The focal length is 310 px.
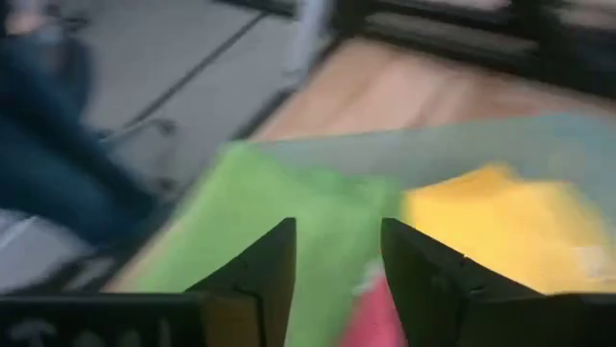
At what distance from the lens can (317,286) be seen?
8.63 inches

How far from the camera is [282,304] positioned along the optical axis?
78 millimetres

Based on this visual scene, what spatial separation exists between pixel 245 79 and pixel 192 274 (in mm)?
1398

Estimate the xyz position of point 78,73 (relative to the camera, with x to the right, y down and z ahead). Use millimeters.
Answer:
(-842, -370, 1133)

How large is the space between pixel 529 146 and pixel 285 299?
0.260 meters

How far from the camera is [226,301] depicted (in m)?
0.042

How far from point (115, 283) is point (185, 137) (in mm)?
1356

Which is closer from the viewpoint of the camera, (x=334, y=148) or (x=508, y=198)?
(x=508, y=198)

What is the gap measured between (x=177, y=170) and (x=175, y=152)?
0.107m

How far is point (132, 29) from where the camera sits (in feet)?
7.523

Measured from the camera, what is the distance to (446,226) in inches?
7.51

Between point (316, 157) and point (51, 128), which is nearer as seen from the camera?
point (316, 157)

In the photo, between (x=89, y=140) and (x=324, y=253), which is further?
(x=89, y=140)

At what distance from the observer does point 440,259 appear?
7.2 centimetres

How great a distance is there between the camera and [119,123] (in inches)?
66.39

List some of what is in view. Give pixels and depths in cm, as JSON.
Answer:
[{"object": "pink towel", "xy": [371, 318], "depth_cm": 19.9}]

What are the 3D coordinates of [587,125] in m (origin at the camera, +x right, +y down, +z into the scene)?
(0.229, -0.040, 0.253)

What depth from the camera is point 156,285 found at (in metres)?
0.258
